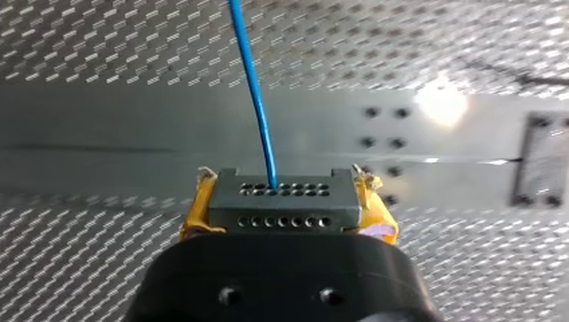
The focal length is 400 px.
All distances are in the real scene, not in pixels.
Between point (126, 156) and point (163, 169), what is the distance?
41 millimetres

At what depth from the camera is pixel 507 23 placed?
0.40 m

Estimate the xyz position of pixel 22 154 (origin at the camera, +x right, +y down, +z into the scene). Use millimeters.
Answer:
(-287, -19, 440)

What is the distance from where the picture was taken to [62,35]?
0.41 meters

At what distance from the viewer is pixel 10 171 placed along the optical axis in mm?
445

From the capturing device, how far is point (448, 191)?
442mm

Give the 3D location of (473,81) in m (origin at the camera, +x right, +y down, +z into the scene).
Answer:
(0.190, -0.092, 0.412)

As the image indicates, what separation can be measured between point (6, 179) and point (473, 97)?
1.670ft

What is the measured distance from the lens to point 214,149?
0.44m

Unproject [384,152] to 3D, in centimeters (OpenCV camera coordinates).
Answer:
(10.5, -2.1, 43.2)

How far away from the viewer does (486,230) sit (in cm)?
45.2

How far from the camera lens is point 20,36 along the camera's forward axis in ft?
1.34

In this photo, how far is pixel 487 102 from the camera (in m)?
0.42

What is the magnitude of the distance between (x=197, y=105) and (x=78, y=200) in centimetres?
17.4

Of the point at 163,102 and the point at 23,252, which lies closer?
the point at 163,102

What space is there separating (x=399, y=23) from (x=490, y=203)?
21.7 cm

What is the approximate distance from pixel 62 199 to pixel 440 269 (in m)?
0.43

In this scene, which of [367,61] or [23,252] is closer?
[367,61]

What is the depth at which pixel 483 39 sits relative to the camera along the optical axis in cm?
40.1

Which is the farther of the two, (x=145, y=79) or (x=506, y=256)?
(x=506, y=256)

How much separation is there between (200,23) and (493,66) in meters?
0.30
